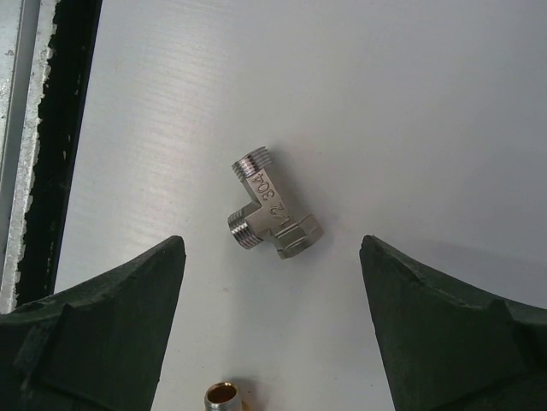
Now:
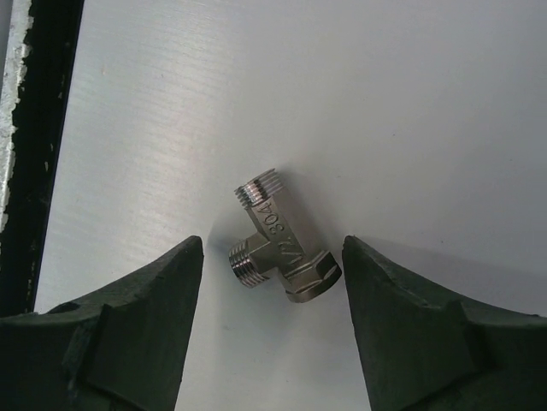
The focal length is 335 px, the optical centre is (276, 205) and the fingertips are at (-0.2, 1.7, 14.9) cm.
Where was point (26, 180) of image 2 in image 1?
[48, 166]
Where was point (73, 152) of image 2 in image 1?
[90, 140]
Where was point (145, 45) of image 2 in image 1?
[153, 46]
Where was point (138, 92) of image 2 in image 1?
[146, 86]
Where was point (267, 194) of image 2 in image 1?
[258, 167]
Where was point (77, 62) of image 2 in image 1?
[94, 61]
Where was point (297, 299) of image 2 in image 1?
[286, 255]
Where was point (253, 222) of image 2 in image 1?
[247, 192]
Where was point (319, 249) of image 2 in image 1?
[304, 211]
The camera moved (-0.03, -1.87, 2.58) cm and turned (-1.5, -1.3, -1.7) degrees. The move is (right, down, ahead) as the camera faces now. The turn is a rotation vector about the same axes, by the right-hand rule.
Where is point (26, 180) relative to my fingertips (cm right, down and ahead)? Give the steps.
Same point in image 1: (48, 166)
Lens distortion: small
With the camera's turn undone = (48, 166) rotated by (1.5, 1.3, 1.7) degrees = (60, 151)
Shift in x = 60 − 26 = 34 px
Pixels from centre = 60 − 276 = -216 px
Depth = (focal length × move right − pixels from centre × move ahead) / shift = (335 × (-0.03) − (-216) × 2.58) / 34 = (-10.05 − (-557.28)) / 34 = 547.23 / 34 = 16.1 cm
Right of the camera ≈ -12.2 cm
Down from the camera ≈ -1.2 cm
Offset = (right, down, depth) − fingertips = (-12.2, -1.2, 16.1) − (-0.2, 1.7, 14.9) = (-12.0, -2.9, 1.2) cm
Between the fingers? no
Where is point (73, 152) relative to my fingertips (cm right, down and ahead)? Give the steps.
Same point in image 1: (90, 140)
Lens distortion: small
With the camera's turn undone = (90, 140) rotated by (1.5, 1.3, 1.7) degrees = (101, 126)
Shift in x = 101 − 73 = 28 px
Pixels from centre = 101 − 276 = -175 px
Depth = (focal length × move right − pixels from centre × move ahead) / shift = (335 × (-0.03) − (-175) × 2.58) / 28 = (-10.05 − (-451.5)) / 28 = 441.45 / 28 = 15.8 cm
Right of the camera = (x − centre x) × depth / focal length = (73 − 276) × 15.8 / 335 = -9.6 cm
Down from the camera = (y − centre y) × depth / focal length = (152 − 205) × 15.8 / 335 = -2.5 cm
Offset = (right, down, depth) − fingertips = (-9.6, -2.5, 15.8) − (-0.2, 1.7, 14.9) = (-9.4, -4.2, 0.9) cm
Between the fingers? no
